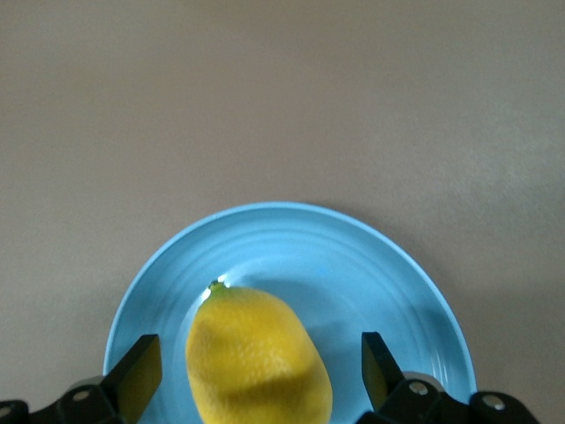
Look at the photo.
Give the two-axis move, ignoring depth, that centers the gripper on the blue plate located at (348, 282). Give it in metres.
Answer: Go 0.045 meters to the right and 0.020 meters up.
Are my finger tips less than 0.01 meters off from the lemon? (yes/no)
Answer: No
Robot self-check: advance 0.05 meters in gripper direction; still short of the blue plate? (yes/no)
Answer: No
